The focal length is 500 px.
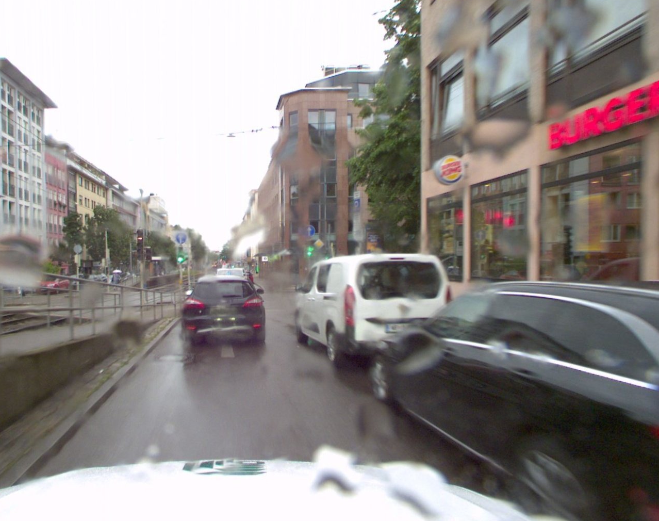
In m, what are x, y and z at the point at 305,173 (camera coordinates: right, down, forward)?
(-2.73, -7.82, 46.07)

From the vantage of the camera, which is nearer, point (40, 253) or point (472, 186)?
point (472, 186)

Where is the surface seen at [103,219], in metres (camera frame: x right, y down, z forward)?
(-32.78, -5.96, 67.09)

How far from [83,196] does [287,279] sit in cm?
4039

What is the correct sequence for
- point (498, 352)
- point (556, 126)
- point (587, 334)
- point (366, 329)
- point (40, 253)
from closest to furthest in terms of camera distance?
point (587, 334) → point (498, 352) → point (366, 329) → point (556, 126) → point (40, 253)

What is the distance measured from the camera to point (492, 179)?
11.5 m

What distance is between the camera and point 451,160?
12308 millimetres

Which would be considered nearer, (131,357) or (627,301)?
(627,301)

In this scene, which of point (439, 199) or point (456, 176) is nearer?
point (456, 176)

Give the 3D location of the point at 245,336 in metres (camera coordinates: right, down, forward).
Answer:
(-1.77, 1.51, 9.96)

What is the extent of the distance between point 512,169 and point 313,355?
5.25 m

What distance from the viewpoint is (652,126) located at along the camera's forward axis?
7.64 metres

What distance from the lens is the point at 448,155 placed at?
538 inches

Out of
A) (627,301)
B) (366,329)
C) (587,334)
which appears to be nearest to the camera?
(627,301)

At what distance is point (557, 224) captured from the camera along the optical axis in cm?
1003

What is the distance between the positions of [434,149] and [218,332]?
26.5 ft

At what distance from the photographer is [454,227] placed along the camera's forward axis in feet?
43.9

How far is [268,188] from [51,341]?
195 ft

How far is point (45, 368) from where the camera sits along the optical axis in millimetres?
5061

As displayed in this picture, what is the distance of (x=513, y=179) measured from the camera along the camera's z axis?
1261cm

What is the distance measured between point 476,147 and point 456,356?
8.98 meters

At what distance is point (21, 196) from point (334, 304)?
49.6 meters

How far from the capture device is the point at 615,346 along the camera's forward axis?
299 centimetres
